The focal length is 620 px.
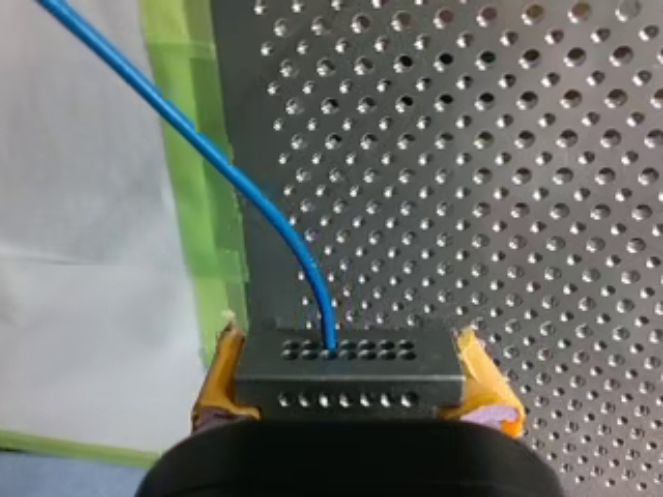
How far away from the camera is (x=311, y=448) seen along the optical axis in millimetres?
86

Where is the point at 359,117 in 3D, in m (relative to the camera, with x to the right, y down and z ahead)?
(0.015, -0.070, 0.335)

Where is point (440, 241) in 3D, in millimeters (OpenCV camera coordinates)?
(64, -4, 364)

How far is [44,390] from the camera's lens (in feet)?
1.79

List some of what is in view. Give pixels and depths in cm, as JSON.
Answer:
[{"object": "connector", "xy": [349, 382], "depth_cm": 11.9}]

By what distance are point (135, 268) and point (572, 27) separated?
0.31 meters

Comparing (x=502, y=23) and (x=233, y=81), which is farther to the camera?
(x=233, y=81)

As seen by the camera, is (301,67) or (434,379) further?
(301,67)

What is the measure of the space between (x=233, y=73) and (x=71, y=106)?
11.4cm

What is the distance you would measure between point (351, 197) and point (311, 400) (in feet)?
0.81

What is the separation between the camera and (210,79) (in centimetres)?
34.5

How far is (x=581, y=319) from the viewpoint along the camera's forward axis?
0.37 metres

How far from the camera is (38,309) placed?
49.8cm

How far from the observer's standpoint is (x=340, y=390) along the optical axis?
12.0cm

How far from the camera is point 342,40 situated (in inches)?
12.46

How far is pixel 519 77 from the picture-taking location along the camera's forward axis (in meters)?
0.30

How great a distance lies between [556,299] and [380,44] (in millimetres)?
179

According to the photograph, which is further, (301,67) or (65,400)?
(65,400)
